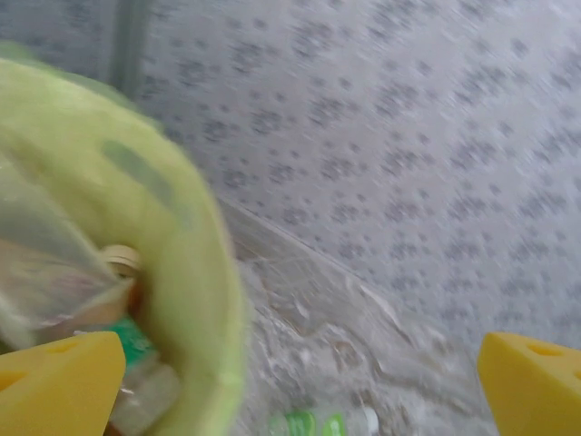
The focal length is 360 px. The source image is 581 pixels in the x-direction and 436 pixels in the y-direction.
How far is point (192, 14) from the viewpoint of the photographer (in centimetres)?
41.2

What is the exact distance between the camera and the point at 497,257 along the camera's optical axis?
0.53 meters

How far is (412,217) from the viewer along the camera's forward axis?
0.52 m

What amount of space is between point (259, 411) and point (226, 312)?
0.33m

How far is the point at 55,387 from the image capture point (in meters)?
0.07

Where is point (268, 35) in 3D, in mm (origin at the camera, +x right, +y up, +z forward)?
(-30, 208, 403)

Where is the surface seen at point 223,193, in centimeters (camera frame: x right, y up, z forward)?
(-12.1, 4.2, 60.7)

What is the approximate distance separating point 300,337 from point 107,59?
0.46 meters

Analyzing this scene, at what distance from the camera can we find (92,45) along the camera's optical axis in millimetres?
414

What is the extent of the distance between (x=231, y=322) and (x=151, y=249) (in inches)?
5.02

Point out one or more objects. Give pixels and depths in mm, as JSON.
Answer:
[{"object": "yellow-green liner", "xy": [195, 272], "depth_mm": 210}]

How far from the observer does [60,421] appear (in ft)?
0.23

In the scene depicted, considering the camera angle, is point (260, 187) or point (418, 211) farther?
point (260, 187)

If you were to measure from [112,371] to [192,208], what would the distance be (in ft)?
0.43

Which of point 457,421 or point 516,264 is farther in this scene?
point 457,421

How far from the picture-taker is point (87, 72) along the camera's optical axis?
1.428ft

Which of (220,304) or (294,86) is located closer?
(220,304)

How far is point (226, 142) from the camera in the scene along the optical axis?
1.748 feet
